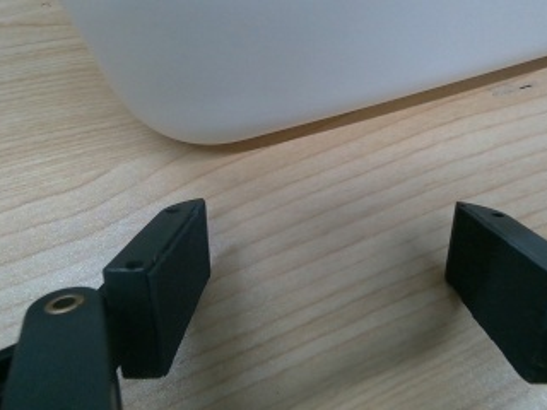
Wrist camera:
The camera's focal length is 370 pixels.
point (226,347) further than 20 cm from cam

No.

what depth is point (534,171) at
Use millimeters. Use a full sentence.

Point (534,171) lies at roughly 119 mm from the camera.

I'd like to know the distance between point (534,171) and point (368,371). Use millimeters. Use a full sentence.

The actual distance between point (534,171) and point (368,371) is close to 87 mm.

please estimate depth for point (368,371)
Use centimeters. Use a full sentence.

The z-distance from the camera to point (368,371) is 9.3 cm.

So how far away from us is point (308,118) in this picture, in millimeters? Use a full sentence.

The camera sees point (308,118) at a depth of 118 mm.

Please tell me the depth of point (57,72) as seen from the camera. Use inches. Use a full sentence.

Measured from the camera, point (57,72) is 5.9 in away.

